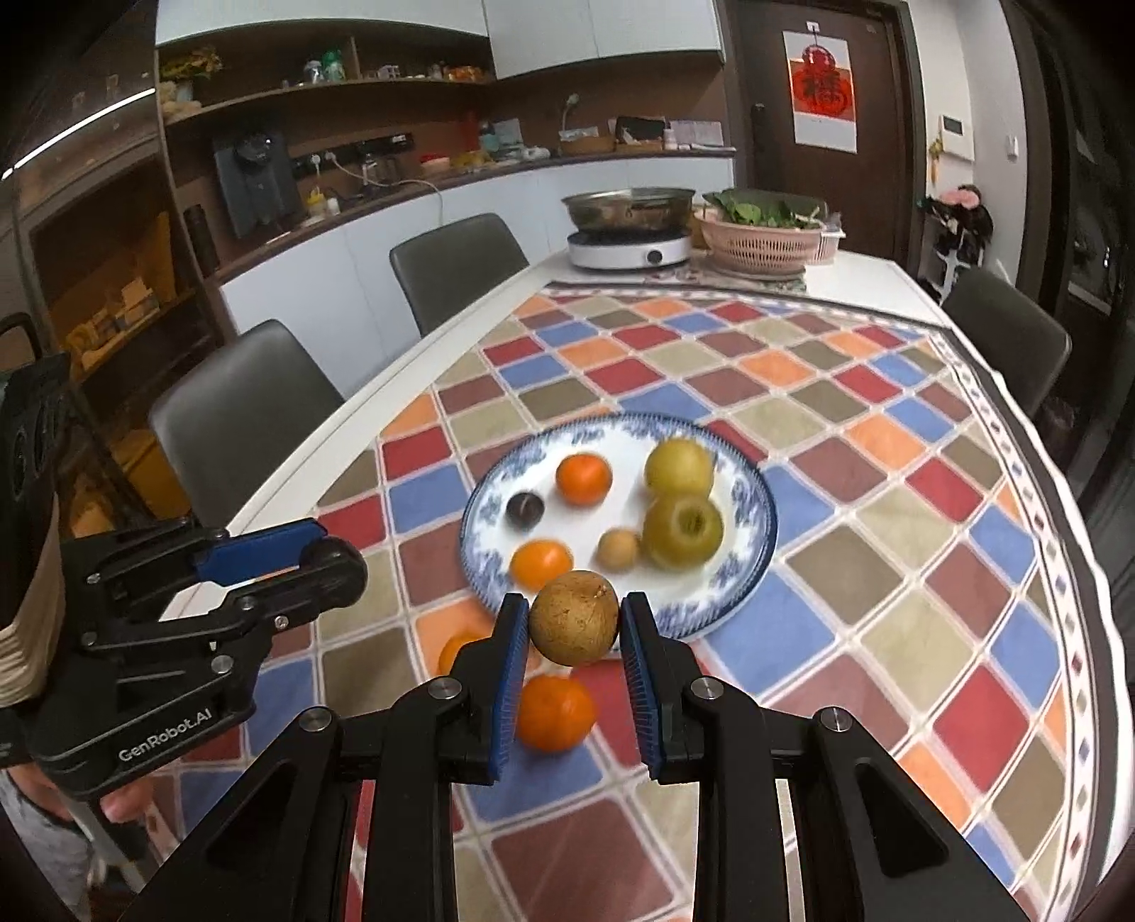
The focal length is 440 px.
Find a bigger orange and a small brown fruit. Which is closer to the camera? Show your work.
Bigger orange: pixel (581, 475), depth: about 29.6 cm
Small brown fruit: pixel (573, 619), depth: about 10.7 cm
Comparison: 10.7 < 29.6
Answer: small brown fruit
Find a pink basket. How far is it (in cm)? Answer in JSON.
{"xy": [738, 247], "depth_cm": 60.6}
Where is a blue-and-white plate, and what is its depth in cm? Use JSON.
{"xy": [691, 600], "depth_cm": 23.7}
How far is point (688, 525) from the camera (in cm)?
23.8
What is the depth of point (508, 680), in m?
0.082
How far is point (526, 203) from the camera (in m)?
1.577
